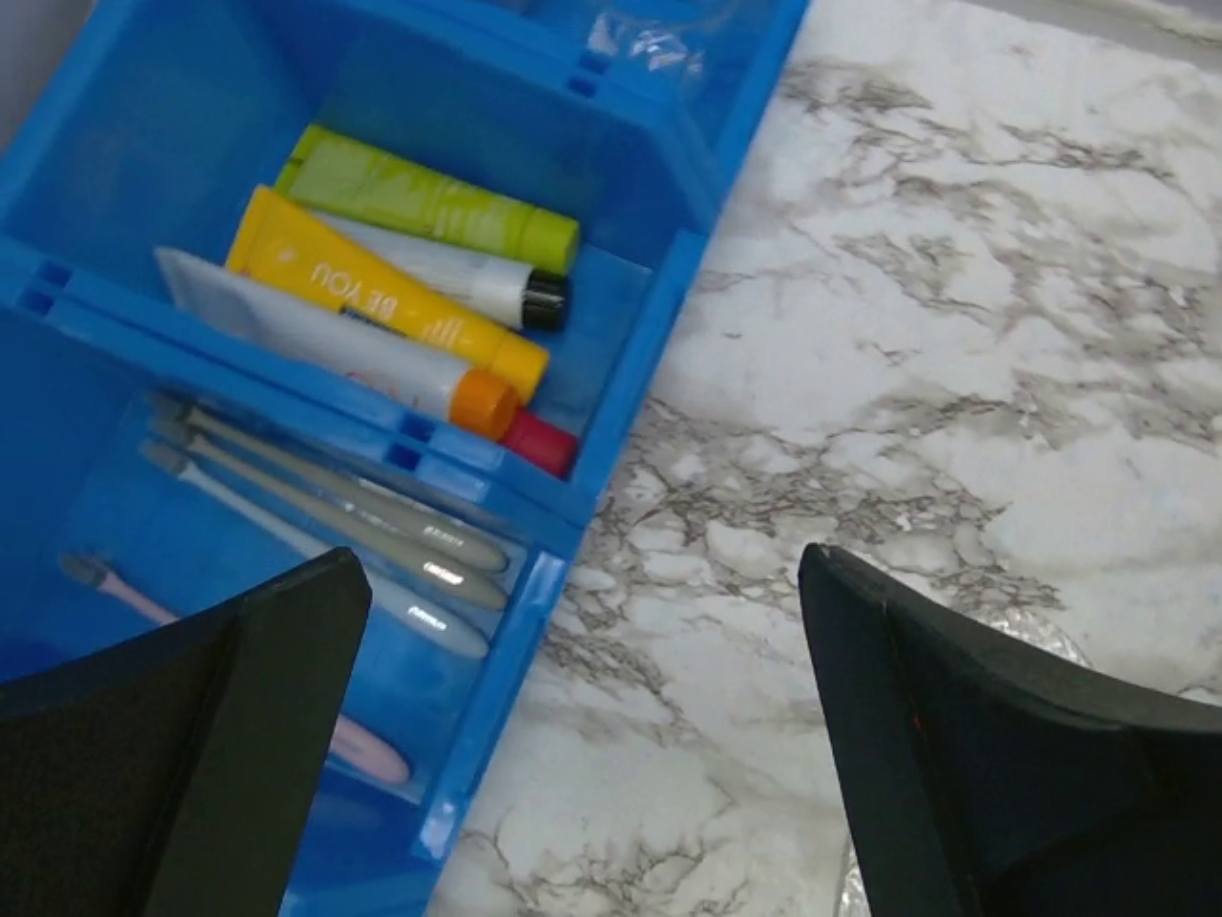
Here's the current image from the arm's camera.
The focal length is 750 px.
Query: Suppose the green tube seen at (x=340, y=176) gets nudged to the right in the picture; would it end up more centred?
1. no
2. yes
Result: 2
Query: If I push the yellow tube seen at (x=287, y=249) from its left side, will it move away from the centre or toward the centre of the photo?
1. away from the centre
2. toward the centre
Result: 2
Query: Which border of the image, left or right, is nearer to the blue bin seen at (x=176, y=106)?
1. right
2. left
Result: 2
